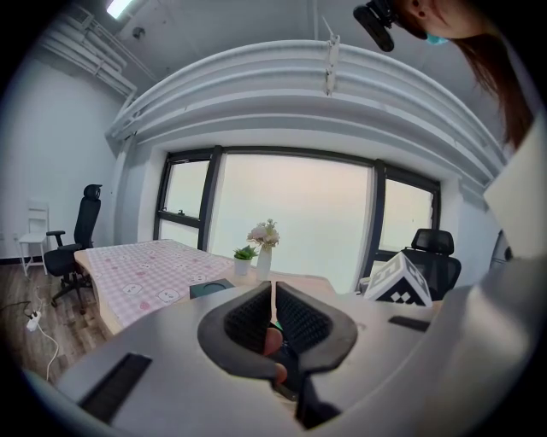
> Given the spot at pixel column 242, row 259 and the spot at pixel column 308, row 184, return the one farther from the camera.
spot at pixel column 308, row 184
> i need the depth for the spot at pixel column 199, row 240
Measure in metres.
1.30
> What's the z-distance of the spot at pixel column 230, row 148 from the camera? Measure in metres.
1.29
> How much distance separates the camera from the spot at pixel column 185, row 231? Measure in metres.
1.43
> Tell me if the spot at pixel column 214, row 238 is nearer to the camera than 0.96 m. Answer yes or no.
no
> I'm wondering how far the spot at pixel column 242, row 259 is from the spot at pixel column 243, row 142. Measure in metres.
1.12
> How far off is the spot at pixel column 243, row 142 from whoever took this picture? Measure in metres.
1.19
